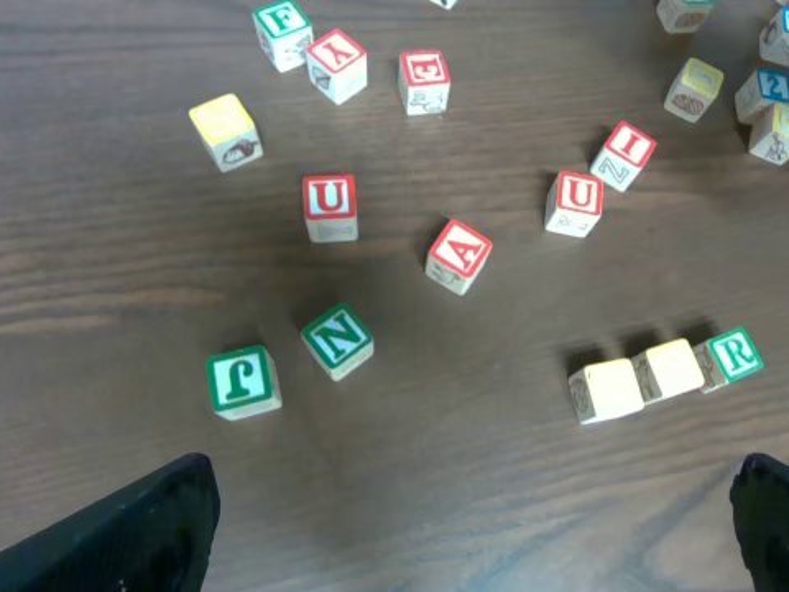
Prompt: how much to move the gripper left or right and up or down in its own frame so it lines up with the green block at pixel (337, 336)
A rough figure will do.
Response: 7 cm to the left, then 7 cm down

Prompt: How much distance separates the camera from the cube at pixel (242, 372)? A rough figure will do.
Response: 27 cm

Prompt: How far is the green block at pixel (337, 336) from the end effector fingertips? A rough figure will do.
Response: 21 cm

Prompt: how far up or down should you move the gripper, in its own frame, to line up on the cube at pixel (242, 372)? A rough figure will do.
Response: 8 cm down

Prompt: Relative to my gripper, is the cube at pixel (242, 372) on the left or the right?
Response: left

